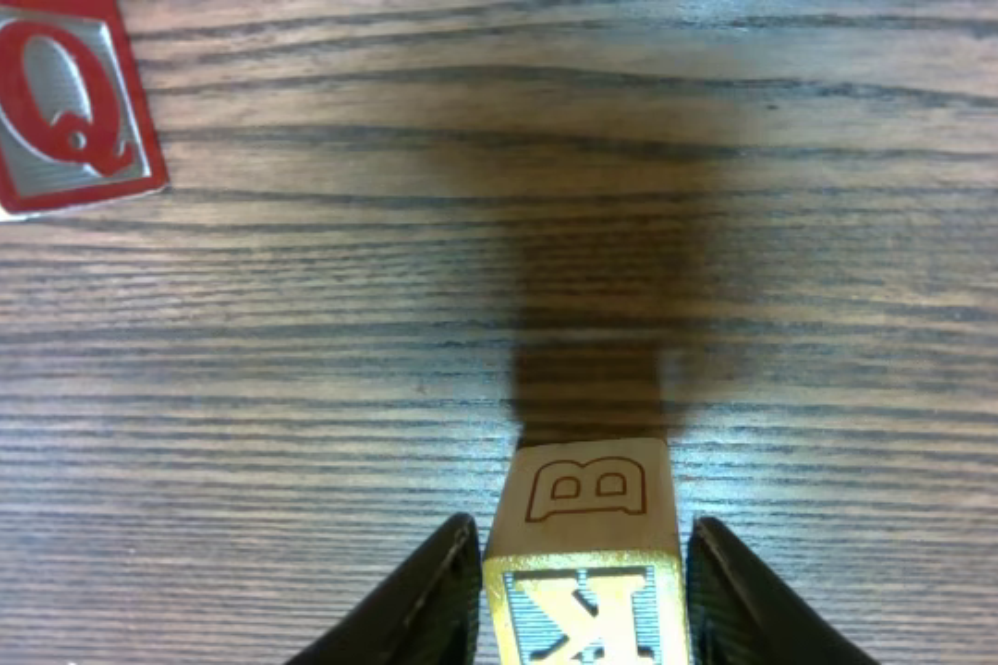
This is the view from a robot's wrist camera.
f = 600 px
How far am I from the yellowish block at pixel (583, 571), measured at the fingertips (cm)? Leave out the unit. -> 0.7
